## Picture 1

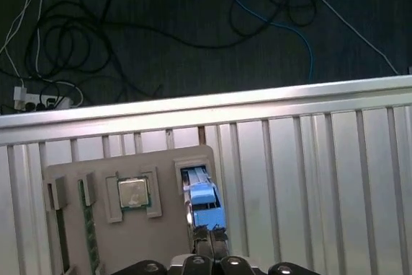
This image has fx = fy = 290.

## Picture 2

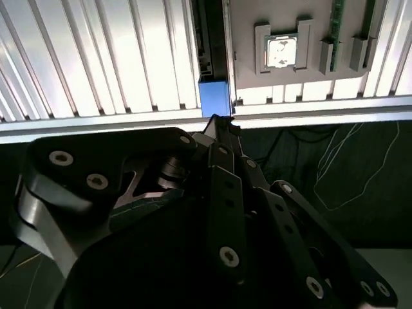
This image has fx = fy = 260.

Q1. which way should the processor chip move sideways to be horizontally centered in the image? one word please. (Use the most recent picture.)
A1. left

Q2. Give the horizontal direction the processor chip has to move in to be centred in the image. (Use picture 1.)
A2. right

